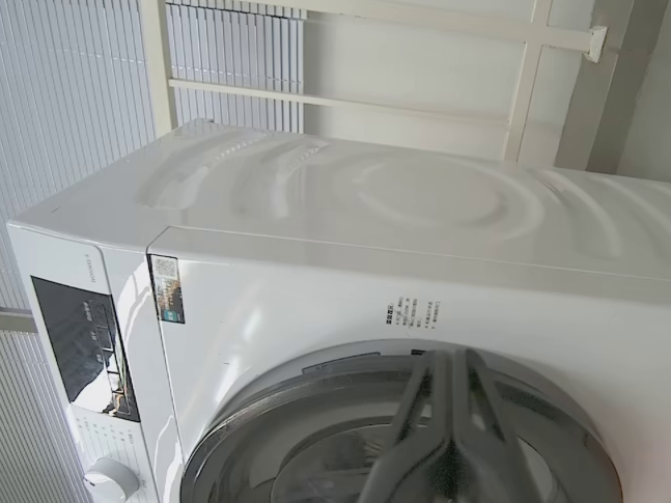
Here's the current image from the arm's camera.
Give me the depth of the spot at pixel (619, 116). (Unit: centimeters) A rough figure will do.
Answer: approx. 109cm
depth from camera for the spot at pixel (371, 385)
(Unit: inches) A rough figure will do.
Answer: approx. 17in
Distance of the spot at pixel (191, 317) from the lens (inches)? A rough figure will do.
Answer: approx. 19in
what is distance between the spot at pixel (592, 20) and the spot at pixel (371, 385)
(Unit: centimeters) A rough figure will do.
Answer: approx. 118cm
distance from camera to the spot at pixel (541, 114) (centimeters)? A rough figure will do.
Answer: approx. 132cm
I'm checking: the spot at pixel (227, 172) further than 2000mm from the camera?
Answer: no
